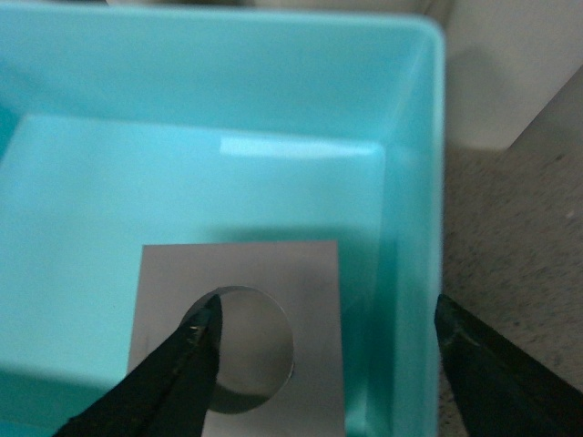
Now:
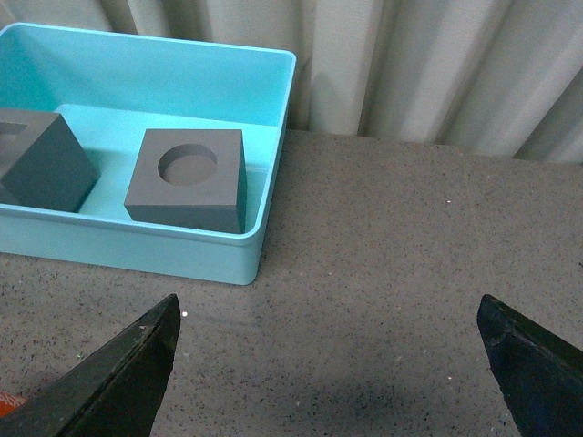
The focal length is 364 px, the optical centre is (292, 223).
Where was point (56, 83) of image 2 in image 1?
[2, 88]
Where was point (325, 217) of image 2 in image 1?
hidden
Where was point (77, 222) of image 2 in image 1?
out of view
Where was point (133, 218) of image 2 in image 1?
out of view
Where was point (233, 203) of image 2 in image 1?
out of view
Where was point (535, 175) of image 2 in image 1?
out of view
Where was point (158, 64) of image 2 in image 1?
[157, 55]
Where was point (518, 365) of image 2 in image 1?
on the gripper
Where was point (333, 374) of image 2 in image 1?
out of view
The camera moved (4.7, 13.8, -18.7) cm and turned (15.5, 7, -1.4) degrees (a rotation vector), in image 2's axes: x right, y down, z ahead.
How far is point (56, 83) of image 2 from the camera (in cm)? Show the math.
Match in image 1: (2, 88)
Lens distortion: small
Without the rotation = (2, 88) rotated by (-15.5, -7, 1.4) degrees = (-53, 176)
Disparity in x = -53 − 56 = -109 px
Pixels from centre = -53 − 292 = -345 px
Depth = (focal length × move right − pixels from centre × move ahead) / disparity = (364 × 4.7 − (-345) × (-18.7)) / (-109) = (1710.8 − 6451.5) / (-109) = -4740.7 / (-109) = 43.5 cm
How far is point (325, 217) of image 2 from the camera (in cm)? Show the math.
Match in image 1: hidden, so can't triangulate
Depth by eye ≈ 38.3 cm
